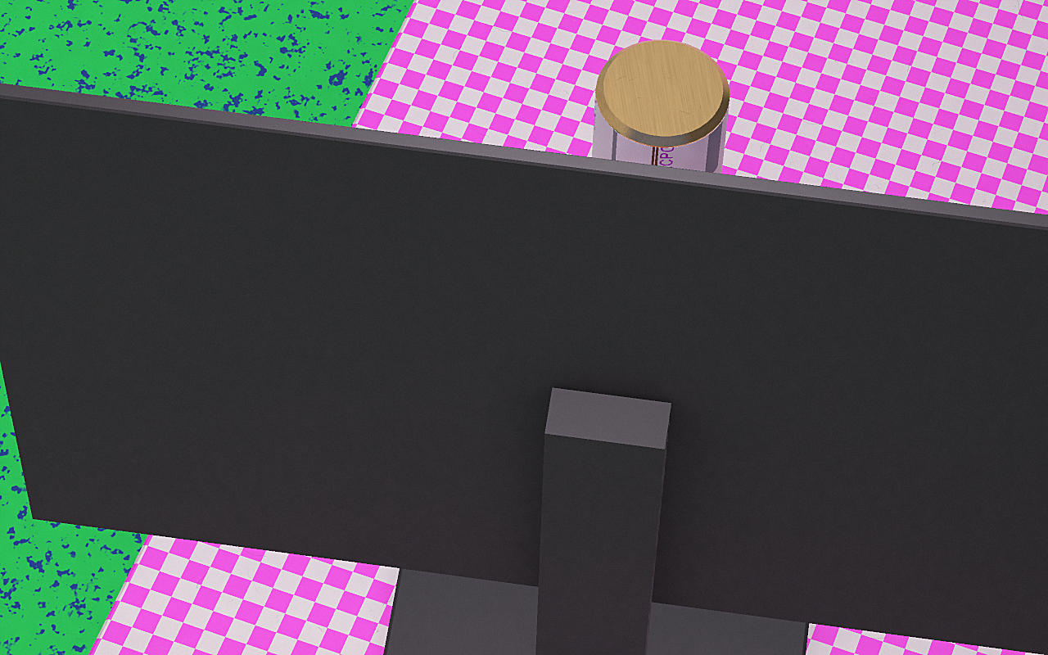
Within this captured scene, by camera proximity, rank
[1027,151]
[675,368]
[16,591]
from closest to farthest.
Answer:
[675,368] < [1027,151] < [16,591]

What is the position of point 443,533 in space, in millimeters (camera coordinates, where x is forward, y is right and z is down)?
(1693, -40, 102)

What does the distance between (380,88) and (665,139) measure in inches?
8.88

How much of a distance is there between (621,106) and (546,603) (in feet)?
1.045

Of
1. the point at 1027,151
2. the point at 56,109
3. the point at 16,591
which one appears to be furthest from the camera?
the point at 16,591

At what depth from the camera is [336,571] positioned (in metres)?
1.829

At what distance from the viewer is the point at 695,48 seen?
6.202 ft

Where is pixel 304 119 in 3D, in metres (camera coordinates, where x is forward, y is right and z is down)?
(3.156, -0.203, -0.193)

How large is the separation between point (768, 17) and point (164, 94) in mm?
1225

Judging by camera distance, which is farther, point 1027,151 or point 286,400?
point 1027,151

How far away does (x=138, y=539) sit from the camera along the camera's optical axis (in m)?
2.906

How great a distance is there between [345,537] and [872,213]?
1.327ft

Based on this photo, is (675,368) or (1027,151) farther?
(1027,151)

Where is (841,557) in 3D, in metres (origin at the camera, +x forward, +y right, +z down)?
(1.657, 0.154, 0.112)

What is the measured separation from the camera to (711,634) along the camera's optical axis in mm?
1800

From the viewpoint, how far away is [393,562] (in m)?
1.725

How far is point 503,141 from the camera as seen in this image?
1.988 meters

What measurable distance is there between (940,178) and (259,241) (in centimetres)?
59.9

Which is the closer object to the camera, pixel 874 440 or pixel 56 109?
pixel 56 109

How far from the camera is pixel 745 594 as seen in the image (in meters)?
1.700

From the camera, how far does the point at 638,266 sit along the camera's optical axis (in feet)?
4.841

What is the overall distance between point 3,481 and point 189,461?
1299mm

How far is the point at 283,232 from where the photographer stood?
1.493 metres
